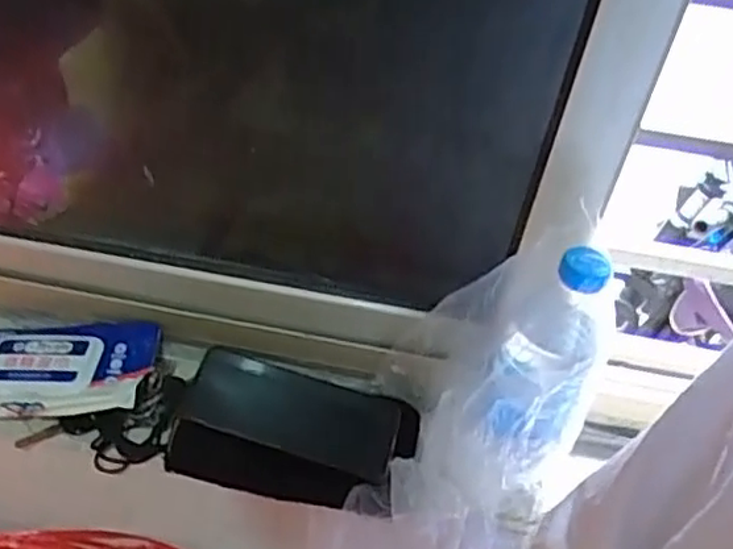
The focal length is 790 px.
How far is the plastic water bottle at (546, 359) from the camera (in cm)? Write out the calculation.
Opposite edges: (578, 243), (518, 472)
Actual span ≈ 17.1 cm
Span in pixels = √((578 - 518)² + (472 - 243)²) = 237 px
Depth = focal length · actual span / span in pixels = 790 · 17.1 / 237 = 57.0 cm
